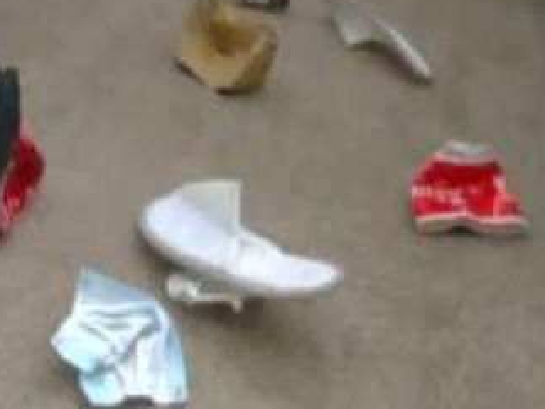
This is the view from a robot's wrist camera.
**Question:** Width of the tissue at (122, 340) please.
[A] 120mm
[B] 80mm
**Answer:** [A] 120mm

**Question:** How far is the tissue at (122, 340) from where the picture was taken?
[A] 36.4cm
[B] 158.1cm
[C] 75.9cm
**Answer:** [C] 75.9cm

